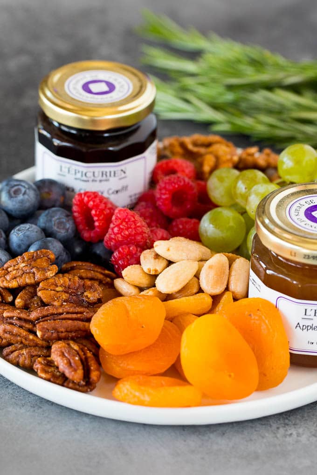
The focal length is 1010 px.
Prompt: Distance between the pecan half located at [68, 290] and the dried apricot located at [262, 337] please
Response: Somewhere around 3.5 inches.

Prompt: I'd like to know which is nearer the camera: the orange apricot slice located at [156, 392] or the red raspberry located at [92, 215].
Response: Looks like the orange apricot slice.

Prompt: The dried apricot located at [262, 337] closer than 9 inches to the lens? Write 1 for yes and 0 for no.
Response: 0

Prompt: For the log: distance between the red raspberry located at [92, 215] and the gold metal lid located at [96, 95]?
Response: That's roughly 2.7 inches.

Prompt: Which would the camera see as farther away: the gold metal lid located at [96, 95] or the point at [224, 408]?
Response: The gold metal lid located at [96, 95], I'd say.

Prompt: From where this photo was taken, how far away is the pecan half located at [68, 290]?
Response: Approximately 17.7 inches.

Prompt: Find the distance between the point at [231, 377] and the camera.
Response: About 15.9 inches.

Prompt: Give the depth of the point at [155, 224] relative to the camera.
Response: 19.8 inches.

